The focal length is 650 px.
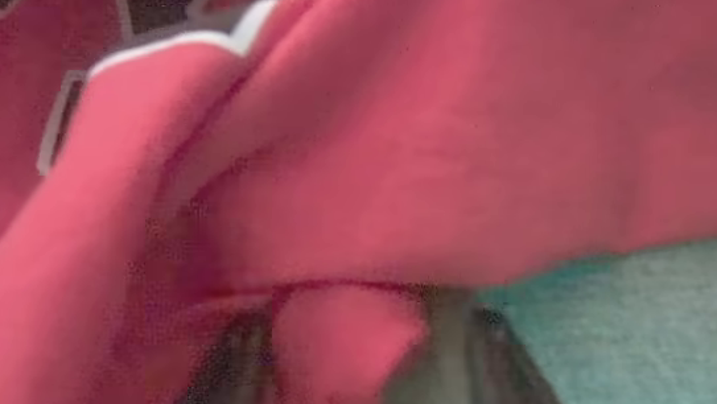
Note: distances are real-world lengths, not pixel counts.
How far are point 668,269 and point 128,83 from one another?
0.085 meters

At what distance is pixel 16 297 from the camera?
7.5 centimetres

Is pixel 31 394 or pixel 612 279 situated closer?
pixel 31 394

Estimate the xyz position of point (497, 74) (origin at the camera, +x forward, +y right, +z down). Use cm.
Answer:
(9.5, 2.0, -1.8)

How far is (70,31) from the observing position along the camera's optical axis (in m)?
0.122

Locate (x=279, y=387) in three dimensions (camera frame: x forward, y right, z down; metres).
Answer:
(0.096, -0.012, 0.028)

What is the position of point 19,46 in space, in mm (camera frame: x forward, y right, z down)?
(119, -61, -27)

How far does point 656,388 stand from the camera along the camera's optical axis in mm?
90

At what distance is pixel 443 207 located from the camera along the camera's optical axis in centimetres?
9.3

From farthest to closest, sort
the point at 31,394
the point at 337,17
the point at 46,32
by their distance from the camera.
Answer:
the point at 46,32 → the point at 337,17 → the point at 31,394

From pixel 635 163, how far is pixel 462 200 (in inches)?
1.16

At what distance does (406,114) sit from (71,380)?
0.184 feet

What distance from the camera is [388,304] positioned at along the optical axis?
0.096 m

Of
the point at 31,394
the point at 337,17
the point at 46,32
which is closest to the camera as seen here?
the point at 31,394

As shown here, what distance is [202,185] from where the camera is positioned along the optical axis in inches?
3.78

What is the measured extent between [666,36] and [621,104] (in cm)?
1.1

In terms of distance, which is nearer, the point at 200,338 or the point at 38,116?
the point at 200,338

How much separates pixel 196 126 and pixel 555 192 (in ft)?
0.172

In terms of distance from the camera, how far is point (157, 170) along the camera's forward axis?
3.27 inches

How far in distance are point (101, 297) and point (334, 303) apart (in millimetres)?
34

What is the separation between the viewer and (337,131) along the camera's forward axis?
9.5cm

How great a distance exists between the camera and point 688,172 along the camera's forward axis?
0.102 meters

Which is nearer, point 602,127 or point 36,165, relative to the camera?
point 602,127
